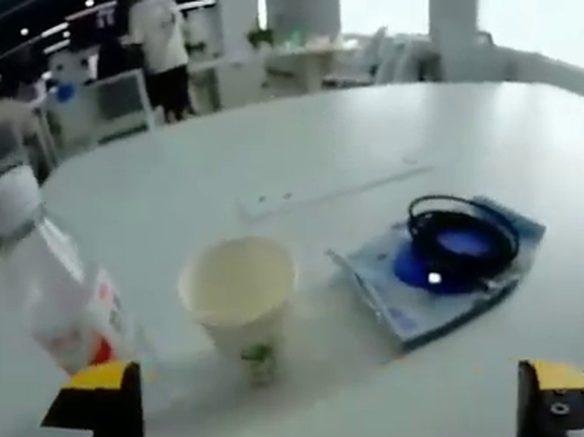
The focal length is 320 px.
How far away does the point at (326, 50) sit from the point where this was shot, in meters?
approx. 2.877 m
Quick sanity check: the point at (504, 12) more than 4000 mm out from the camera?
no
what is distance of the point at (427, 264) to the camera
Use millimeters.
approx. 254 mm
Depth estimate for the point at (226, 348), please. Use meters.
approx. 0.173 m
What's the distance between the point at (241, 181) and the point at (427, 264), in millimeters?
approx. 302 mm
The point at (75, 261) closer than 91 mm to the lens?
no
